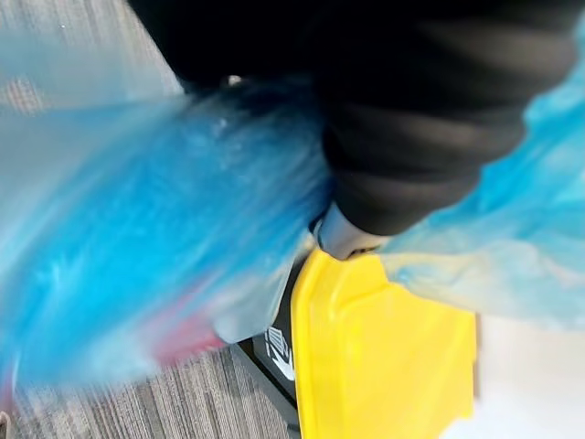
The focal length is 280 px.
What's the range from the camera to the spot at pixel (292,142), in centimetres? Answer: The depth is 8.6cm.
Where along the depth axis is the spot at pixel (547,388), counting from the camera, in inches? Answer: 16.4in.
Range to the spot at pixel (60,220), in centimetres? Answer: Roughly 6.9cm.
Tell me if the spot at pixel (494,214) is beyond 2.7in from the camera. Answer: yes
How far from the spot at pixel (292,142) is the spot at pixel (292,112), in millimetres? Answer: It's about 9mm.
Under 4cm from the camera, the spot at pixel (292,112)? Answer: no
